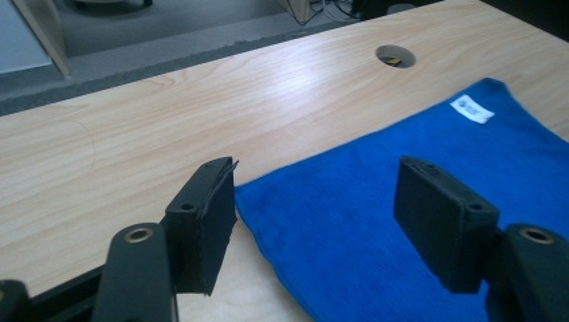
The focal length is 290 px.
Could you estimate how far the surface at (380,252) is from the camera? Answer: Maybe 7.8 in.
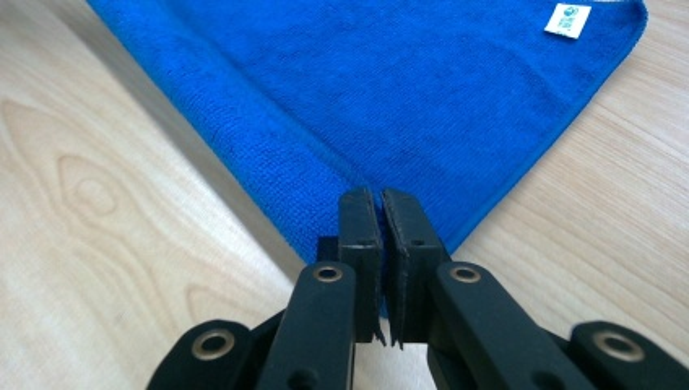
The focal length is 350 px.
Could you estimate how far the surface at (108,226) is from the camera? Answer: Maybe 6.0 in.
